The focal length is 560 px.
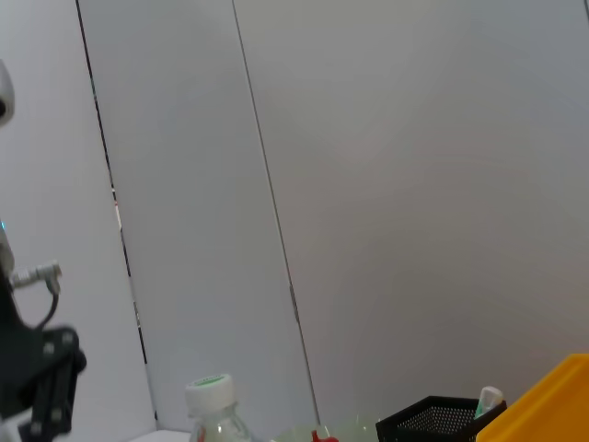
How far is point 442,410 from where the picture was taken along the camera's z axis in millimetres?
468

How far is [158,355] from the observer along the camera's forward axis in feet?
3.202

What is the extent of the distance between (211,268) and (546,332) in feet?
1.611

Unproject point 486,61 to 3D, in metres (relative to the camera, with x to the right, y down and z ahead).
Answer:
(0.171, -0.148, 0.517)

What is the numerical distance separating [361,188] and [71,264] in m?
0.562

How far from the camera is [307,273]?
0.706 meters

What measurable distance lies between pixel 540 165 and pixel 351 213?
0.218 meters

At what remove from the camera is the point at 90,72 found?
102.5 cm

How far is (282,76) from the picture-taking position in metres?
0.695

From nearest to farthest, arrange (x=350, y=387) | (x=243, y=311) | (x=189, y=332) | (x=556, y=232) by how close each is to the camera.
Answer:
1. (x=556, y=232)
2. (x=350, y=387)
3. (x=243, y=311)
4. (x=189, y=332)

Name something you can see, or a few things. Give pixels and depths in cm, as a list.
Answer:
- bottle [213,405]: 35.9 cm
- pen holder [433,419]: 46.8 cm
- yellow bin [557,401]: 40.1 cm

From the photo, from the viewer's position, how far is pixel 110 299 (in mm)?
980

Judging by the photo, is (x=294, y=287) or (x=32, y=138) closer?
(x=294, y=287)

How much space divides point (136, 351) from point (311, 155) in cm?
53.9

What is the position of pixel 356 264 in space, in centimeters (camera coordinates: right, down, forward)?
(6.5, 4.9, 65.0)

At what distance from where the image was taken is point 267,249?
75.2 centimetres

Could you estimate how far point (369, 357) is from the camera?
0.652 metres

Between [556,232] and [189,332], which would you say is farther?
[189,332]
